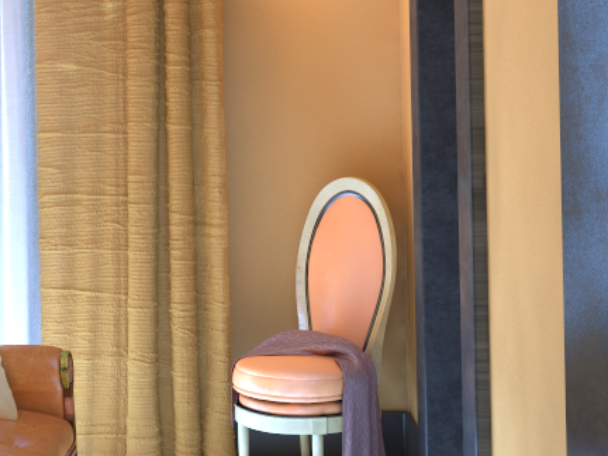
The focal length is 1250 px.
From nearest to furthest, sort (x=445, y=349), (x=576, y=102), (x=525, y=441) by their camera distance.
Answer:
(x=576, y=102) → (x=525, y=441) → (x=445, y=349)

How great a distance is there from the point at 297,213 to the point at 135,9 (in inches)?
41.4

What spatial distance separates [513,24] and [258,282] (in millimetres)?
2484

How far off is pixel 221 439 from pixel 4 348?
1.06 meters

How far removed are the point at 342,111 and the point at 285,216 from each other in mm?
481

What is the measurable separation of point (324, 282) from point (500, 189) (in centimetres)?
192

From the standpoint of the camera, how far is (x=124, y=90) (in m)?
4.89

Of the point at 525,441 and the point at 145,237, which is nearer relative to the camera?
the point at 525,441

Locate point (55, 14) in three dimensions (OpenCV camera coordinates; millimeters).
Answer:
(-981, -843, 4834)

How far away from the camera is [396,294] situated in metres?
5.12

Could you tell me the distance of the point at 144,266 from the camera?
15.9 ft

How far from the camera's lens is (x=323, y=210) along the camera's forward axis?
4964mm

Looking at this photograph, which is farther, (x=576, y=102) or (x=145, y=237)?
(x=145, y=237)

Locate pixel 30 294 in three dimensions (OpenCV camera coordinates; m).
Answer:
(-1.10, 0.27, 4.98)

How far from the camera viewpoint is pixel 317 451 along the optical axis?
4437 mm

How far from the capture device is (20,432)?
393 cm

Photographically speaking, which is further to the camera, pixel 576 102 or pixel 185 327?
pixel 185 327

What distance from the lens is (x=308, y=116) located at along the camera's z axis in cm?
505

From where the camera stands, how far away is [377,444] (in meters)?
4.58

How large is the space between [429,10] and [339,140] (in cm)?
96

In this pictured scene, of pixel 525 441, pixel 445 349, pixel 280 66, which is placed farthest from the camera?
pixel 280 66

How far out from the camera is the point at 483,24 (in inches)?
125

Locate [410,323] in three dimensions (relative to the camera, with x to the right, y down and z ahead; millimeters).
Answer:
(415, 372, 5051)
